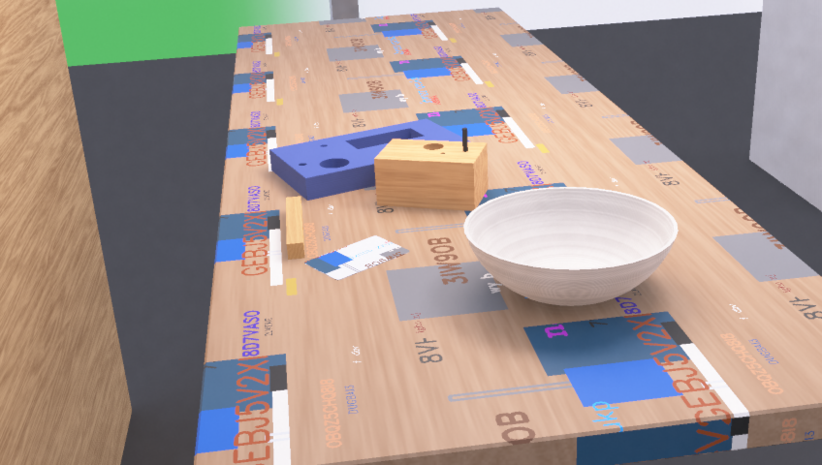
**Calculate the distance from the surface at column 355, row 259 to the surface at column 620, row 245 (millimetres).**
242 millimetres

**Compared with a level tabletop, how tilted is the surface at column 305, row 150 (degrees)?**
0 deg

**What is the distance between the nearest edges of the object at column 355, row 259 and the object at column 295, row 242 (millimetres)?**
8 millimetres

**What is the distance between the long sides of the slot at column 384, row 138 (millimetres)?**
38 millimetres

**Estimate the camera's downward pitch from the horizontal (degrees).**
23 deg

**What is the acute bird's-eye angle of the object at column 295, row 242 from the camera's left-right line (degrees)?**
83 deg

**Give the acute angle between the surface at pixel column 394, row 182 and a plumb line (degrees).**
0 deg

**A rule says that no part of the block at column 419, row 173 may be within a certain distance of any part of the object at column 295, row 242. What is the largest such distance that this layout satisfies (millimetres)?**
79 millimetres

